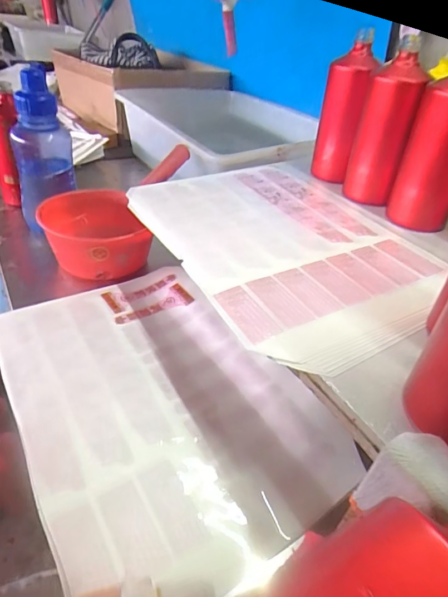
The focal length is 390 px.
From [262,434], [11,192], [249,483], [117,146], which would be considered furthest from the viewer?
[117,146]

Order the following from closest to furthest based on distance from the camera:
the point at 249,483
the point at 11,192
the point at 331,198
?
1. the point at 249,483
2. the point at 331,198
3. the point at 11,192

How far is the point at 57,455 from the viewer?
35.0 cm

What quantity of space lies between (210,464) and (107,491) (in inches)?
3.65

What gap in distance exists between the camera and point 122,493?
0.333 metres

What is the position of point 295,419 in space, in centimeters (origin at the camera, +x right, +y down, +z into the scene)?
(7.3, 12.4, 39.6)

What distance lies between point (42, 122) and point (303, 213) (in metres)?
0.408

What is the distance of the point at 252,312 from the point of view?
1.226 feet

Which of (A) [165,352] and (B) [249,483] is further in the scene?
(A) [165,352]

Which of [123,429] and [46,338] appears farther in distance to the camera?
[46,338]

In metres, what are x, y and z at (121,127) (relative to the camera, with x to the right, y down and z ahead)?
(-0.293, -0.486, 1.102)

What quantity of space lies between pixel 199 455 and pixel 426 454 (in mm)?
209

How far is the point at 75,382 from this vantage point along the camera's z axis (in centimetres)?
41.8

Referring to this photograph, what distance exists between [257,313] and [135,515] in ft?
0.667

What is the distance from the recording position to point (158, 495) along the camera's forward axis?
0.335 metres

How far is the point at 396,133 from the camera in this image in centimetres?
51.2

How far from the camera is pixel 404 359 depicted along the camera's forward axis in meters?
0.336

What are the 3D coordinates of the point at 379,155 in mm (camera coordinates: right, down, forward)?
(220, -202, 546)

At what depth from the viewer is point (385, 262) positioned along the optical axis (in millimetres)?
456

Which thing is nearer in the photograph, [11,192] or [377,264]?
[377,264]

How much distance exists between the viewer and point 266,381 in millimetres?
433

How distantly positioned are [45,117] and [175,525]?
0.569 m

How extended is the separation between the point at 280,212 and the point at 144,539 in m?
0.427
